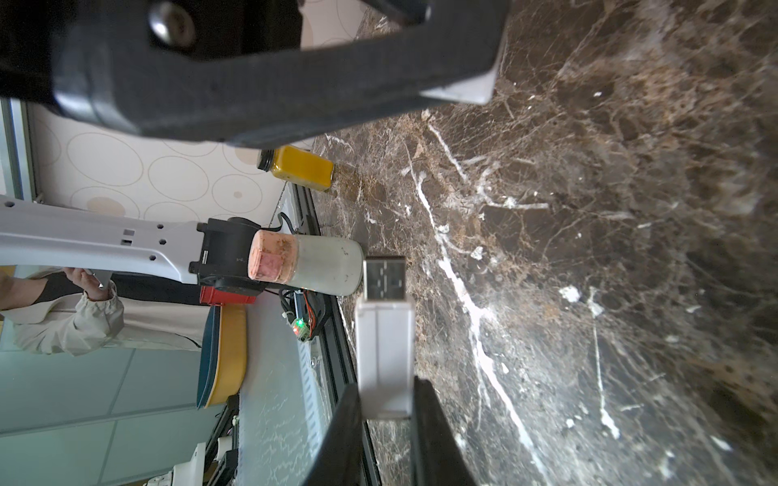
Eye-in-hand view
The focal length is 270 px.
(1) The bare-plugged usb drive at pixel (385, 312) — how wide is it in reality in mm? Roughly is fine. Answer in JSON.
Solution: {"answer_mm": 18}
(2) How long is the bare-plugged usb drive at pixel (385, 312) in actual size in mm? Roughly is fine. Answer in JSON.
Solution: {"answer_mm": 50}
(3) What distance separates the bare-plugged usb drive at pixel (385, 312) from the camera in mm? Roughly is fine. Answer in JSON.
Solution: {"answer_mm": 80}
